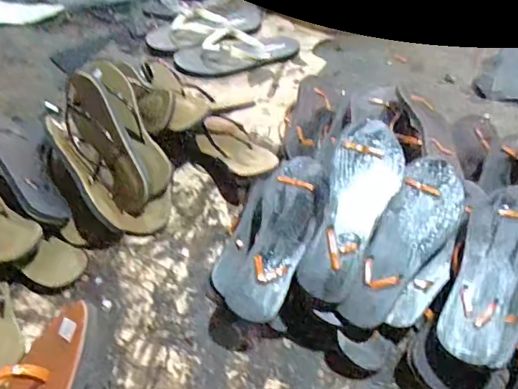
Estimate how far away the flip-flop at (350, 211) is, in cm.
63.2
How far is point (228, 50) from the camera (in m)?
1.048
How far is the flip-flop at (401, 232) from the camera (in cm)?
63.2
